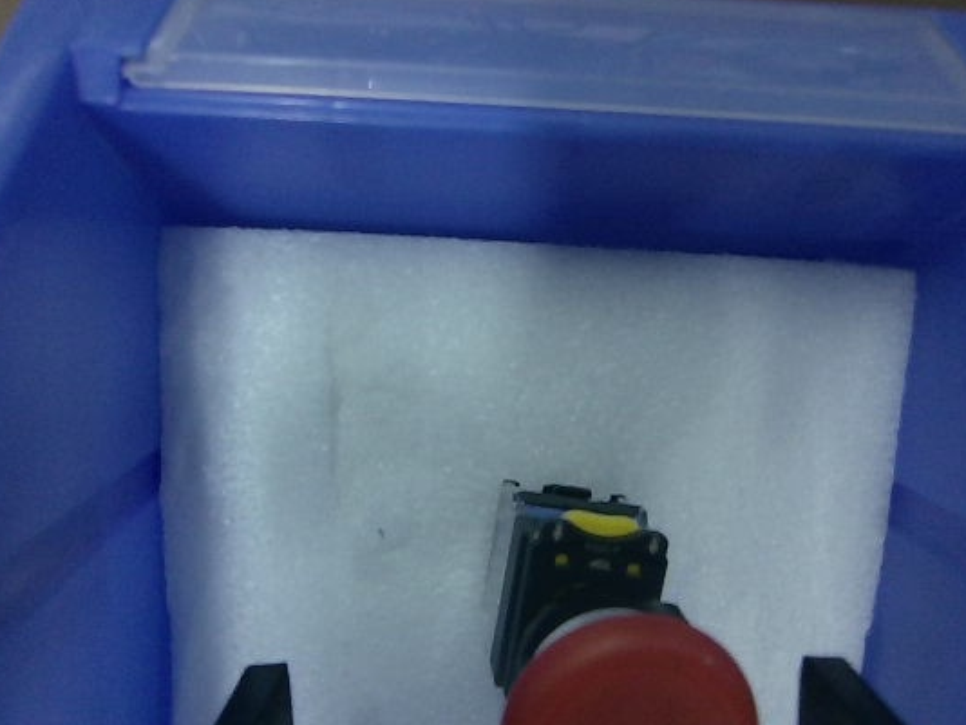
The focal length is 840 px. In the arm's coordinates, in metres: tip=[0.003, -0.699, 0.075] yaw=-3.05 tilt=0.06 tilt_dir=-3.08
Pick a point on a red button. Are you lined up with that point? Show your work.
Red button: pixel (632, 716)
Spot straight below the gripper: (538, 681)
Offset right in the picture ≈ 0.009 m
Offset up in the picture ≈ 0.013 m (measured parallel to the ground, though from here the point appears below the landing spot)
Picture right, in the arm's axes = (cos(yaw), sin(yaw)) = (cos(-3.05), sin(-3.05)) = (-0.996, -0.091)
Picture up, in the arm's axes = (-sin(yaw), cos(yaw)) = (0.091, -0.996)
Move = offset right × picture right + offset up × picture up = 0.009 × (-0.996, -0.091) + 0.013 × (0.091, -0.996) = (-0.008, -0.014) m
New position = tip + move = (0.003, -0.699) + (-0.008, -0.014) = (-0.005, -0.713) m
Length of the move = √((-0.008)² + (-0.014)²) = 0.016 m
Lined up (within 0.02 m)? 0.016 < 0.02, so yes
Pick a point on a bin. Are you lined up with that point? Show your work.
Bin: pixel (482, 111)
Spot straight below the gripper: (538, 681)
Offset right in the picture ≈ -0.008 m
Offset up in the picture ≈ 0.106 m
Picture right, in the arm's axes = (cos(yaw), sin(yaw)) = (cos(-3.05), sin(-3.05)) = (-0.996, -0.091)
Picture up, in the arm's axes = (-sin(yaw), cos(yaw)) = (0.091, -0.996)
Move = offset right × picture right + offset up × picture up = -0.008 × (-0.996, -0.091) + 0.106 × (0.091, -0.996) = (0.018, -0.105) m
New position = tip + move = (0.003, -0.699) + (0.018, -0.105) = (0.021, -0.804) m
Length of the move = √(0.018² + (-0.105)²) = 0.107 m
Lined up (within 0.02 m)? 0.107 ≥ 0.02, so no
